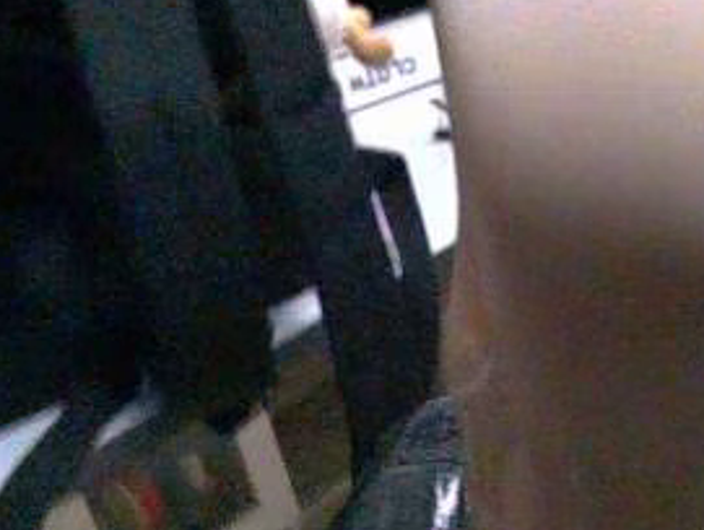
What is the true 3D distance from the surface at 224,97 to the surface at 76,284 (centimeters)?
11.5cm

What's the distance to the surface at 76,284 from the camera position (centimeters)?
48.3cm

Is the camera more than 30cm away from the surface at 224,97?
yep

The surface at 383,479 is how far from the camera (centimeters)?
7.3cm

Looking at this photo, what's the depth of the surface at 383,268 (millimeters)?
469mm

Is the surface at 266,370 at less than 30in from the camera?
yep

